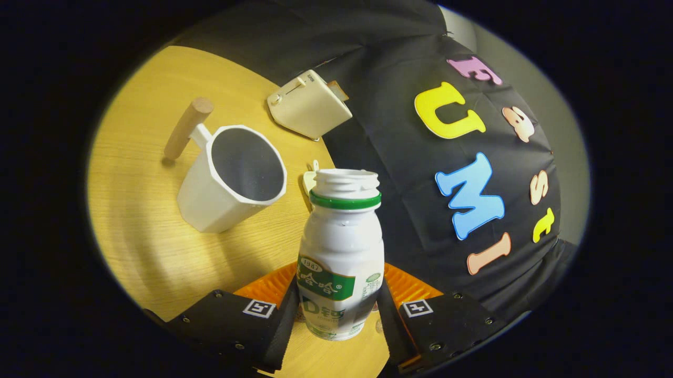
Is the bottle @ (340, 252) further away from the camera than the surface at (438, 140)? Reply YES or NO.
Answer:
NO
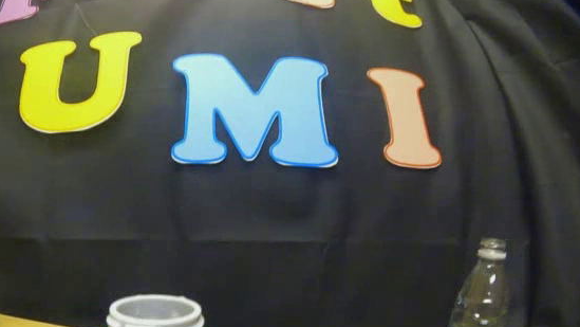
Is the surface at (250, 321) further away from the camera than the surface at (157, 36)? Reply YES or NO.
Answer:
NO
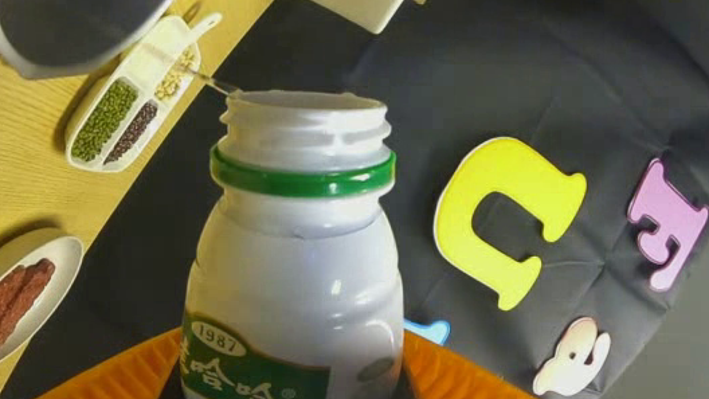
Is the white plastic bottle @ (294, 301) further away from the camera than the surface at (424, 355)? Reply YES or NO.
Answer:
NO
